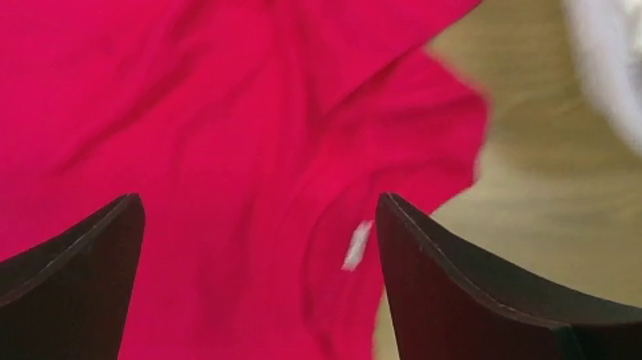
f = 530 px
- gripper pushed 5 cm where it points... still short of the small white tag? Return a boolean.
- true
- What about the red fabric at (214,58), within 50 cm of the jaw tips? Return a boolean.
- true
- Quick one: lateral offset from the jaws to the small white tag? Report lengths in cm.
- About 6.0 cm right, I think.
